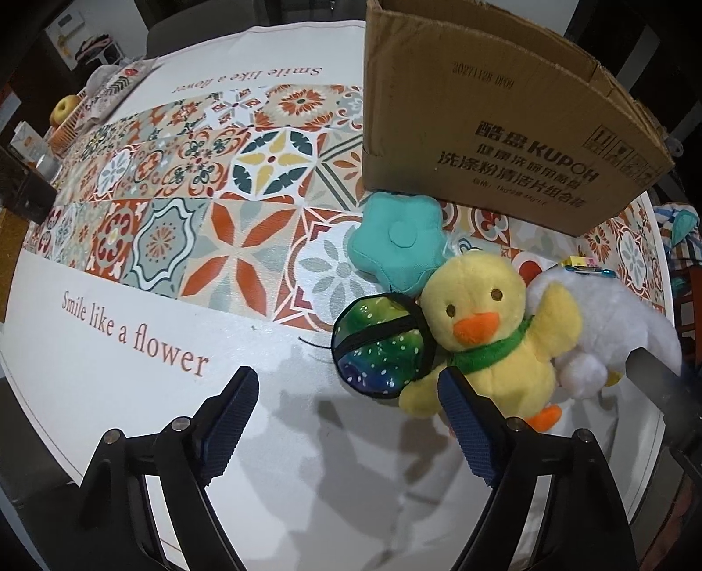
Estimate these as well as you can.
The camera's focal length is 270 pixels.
Depth check: is point [539, 120] in front of point [338, 480] from the camera's point of view? (Y/N)

Y

Depth check: is point [198, 397] in front of point [283, 212] from the camera's point of view? (Y/N)

Y

How far into the scene is point [241, 294], counting from the camera? Use a full sentence.

Point [241, 294] appears at a camera distance of 17.3 cm.

What depth would a depth sensor at the camera report for point [167, 326]? Use a full sentence.

Seen from the camera, point [167, 326] lies at a depth of 16.2 cm.

the depth at point [286, 453]? Use a full sentence.

The picture puts point [286, 453] at a depth of 15.2 cm.

